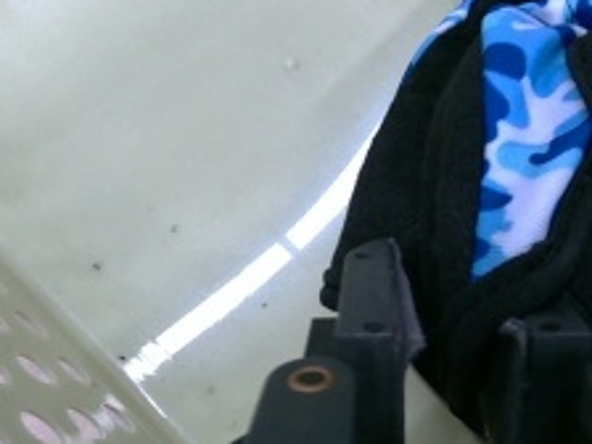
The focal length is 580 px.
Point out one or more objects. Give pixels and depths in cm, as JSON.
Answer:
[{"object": "glove", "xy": [569, 178], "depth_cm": 8.5}]

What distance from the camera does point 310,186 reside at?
16.9 cm

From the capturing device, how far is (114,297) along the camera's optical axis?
16.2 centimetres

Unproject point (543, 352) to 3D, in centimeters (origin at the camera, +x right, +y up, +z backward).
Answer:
(3.3, -1.8, -7.2)

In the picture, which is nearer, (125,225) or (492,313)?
(492,313)

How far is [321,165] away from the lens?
0.560ft

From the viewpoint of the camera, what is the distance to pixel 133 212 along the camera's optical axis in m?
0.169

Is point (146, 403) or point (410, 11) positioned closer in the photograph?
point (146, 403)

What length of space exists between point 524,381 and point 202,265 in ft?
0.350

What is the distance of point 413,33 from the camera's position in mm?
181

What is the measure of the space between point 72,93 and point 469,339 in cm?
14.4

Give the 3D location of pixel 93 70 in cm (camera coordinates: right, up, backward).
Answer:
(-5.9, 4.5, -18.4)

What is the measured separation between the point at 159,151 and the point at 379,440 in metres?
0.122

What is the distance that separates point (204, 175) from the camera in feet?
0.564

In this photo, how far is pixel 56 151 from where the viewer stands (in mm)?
176

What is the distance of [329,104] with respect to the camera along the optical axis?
0.176 meters

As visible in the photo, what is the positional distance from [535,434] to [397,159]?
5.4 cm

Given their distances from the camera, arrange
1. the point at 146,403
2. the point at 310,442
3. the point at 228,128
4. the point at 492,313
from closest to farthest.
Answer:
the point at 310,442
the point at 492,313
the point at 146,403
the point at 228,128
